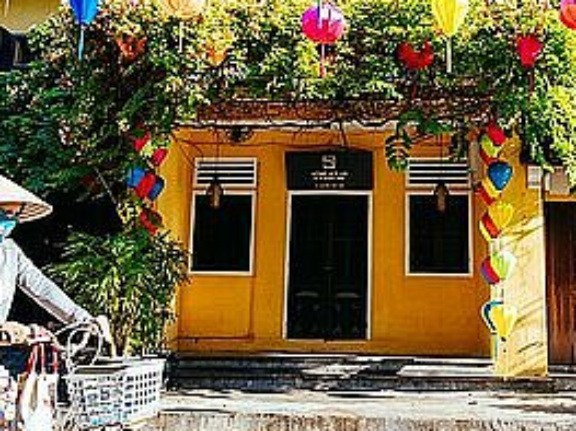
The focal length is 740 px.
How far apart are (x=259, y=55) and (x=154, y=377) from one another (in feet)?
21.7

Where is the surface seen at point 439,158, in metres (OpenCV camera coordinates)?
(2.49, -0.94, 11.95)

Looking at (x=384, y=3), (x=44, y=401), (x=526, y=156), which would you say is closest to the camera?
(x=44, y=401)

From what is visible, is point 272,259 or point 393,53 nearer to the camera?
point 393,53

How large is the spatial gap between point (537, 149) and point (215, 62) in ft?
13.2

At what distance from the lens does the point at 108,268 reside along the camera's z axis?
8.98m

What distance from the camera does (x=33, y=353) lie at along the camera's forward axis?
3.02 metres

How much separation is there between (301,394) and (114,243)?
3.03m

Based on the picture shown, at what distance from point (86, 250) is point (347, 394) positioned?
3.75 metres

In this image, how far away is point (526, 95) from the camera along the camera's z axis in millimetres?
8486

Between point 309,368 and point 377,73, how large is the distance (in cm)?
435

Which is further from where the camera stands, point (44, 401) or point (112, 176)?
point (112, 176)

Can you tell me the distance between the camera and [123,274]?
8.98 meters

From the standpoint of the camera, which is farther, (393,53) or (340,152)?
(340,152)

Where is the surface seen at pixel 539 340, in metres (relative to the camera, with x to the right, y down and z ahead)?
(3.44, 1.70, 9.89)

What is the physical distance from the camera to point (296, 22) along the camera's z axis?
899cm

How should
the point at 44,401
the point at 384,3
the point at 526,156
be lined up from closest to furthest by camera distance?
the point at 44,401 < the point at 384,3 < the point at 526,156

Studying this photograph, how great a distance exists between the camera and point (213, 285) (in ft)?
40.0

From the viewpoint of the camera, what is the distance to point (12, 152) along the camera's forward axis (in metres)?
10.5

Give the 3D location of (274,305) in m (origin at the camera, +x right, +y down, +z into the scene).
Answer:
(-0.20, 1.46, 12.03)

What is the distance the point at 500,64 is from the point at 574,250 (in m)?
4.35

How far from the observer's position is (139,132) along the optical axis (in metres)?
9.37

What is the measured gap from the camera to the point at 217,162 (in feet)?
40.6
